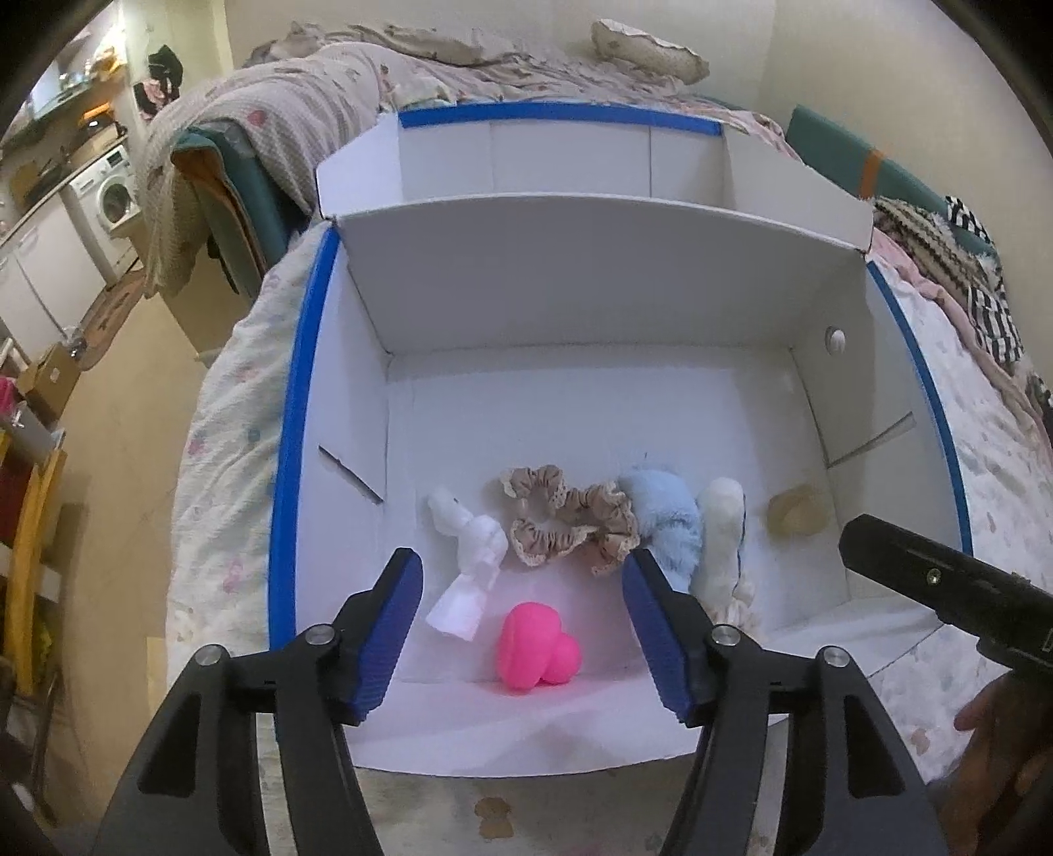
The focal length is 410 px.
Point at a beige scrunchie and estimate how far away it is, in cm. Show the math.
Position in the image: (597, 512)
Edges: (518, 513), (637, 527)
Size in pixels = √((637 − 518)² + (527 − 513)²) = 120 px
True size ≈ 6.5 cm
Distance = focal length × true size / size in pixels = 410 × 6.5 / 120 = 22.2 cm
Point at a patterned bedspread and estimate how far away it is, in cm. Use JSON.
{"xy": [221, 494], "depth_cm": 23.4}
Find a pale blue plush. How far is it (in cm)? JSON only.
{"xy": [667, 512], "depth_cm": 18.4}
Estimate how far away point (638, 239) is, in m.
0.191
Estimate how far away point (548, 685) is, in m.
0.185
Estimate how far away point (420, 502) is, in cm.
23.8
